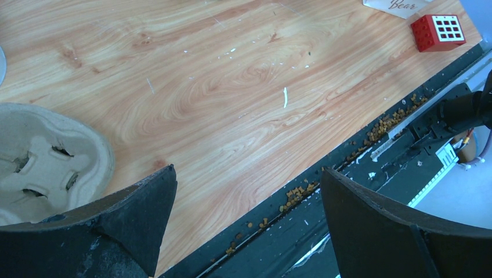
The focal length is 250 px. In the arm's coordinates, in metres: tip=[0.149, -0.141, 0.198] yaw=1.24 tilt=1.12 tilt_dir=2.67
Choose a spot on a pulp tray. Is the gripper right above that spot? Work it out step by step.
Pulp tray: pixel (52, 156)
Spot straight below the gripper: (206, 183)
Gap right in the image ~ -0.161 m
Gap up in the image ~ 0.021 m
Image right, in the arm's axes = (cos(yaw), sin(yaw)) = (cos(1.24), sin(1.24)) = (0.325, 0.946)
Image up, in the arm's axes = (-sin(yaw), cos(yaw)) = (-0.946, 0.325)
Move = gap right * image right + gap up * image up = -0.161 * (0.325, 0.946) + 0.021 * (-0.946, 0.325) = (-0.072, -0.145) m
New position = tip + move = (0.149, -0.141) + (-0.072, -0.145) = (0.077, -0.286) m
Distance to move = sqrt((-0.072)**2 + (-0.145)**2) = 0.162 m
Lined up (within 0.02 m)? 0.162 >= 0.02, so no
